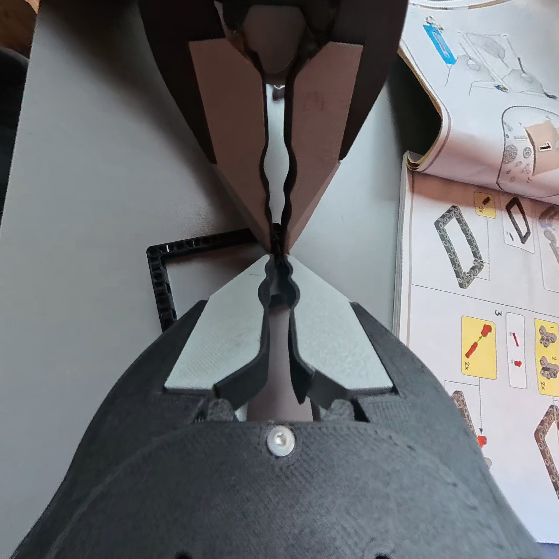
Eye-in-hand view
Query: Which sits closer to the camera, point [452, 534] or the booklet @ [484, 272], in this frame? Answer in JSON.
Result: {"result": "point [452, 534]"}
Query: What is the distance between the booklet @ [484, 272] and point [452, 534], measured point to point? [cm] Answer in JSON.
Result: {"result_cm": 20.9}
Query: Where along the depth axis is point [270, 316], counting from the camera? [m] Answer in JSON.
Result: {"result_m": 0.157}
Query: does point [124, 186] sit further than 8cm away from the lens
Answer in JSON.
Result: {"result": true}
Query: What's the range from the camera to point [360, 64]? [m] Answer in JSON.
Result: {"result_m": 0.091}
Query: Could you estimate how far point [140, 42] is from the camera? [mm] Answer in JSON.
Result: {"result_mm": 182}
